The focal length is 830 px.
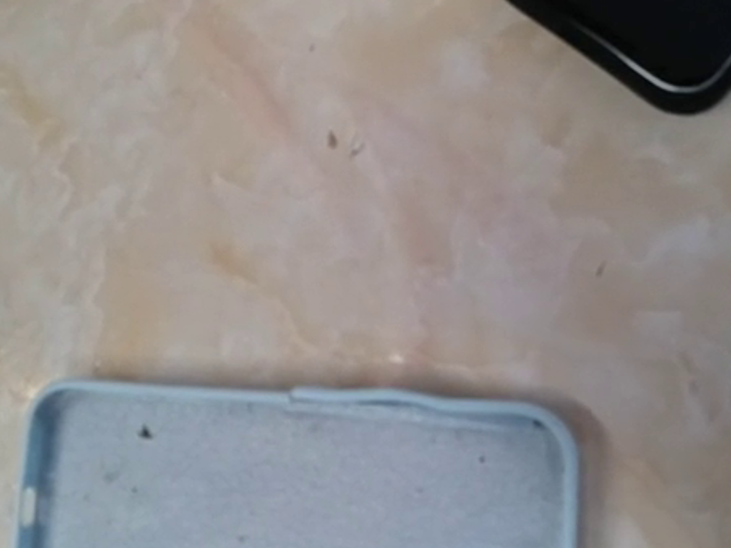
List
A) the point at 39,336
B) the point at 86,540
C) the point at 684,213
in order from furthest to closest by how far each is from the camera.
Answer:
the point at 39,336 > the point at 86,540 > the point at 684,213

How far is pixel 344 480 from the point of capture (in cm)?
20.8

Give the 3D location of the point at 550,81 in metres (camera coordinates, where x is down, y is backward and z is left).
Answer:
(-0.052, -0.216, -0.050)

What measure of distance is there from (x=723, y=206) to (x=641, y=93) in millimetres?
36

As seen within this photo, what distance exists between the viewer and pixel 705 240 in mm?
197

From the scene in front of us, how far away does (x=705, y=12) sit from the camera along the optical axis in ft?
0.64

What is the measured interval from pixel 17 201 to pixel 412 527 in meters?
0.16

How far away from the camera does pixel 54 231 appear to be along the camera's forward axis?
9.78 inches

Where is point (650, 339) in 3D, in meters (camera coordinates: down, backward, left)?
(0.016, -0.195, -0.070)

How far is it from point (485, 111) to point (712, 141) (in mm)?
61

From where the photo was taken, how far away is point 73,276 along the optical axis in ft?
0.80

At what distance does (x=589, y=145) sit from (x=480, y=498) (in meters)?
0.09

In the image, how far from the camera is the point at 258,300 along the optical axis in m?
0.23

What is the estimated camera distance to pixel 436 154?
0.722ft

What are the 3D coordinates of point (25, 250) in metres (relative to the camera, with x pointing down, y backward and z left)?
(-0.007, -0.250, 0.107)

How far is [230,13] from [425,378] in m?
0.13

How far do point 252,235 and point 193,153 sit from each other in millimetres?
33

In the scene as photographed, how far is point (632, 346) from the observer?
196mm

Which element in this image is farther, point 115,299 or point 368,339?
point 115,299

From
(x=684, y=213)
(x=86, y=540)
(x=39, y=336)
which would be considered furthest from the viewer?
(x=39, y=336)

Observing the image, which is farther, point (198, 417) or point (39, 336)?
point (39, 336)

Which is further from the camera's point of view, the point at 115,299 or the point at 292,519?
the point at 115,299

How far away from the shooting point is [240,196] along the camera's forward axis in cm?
23.3
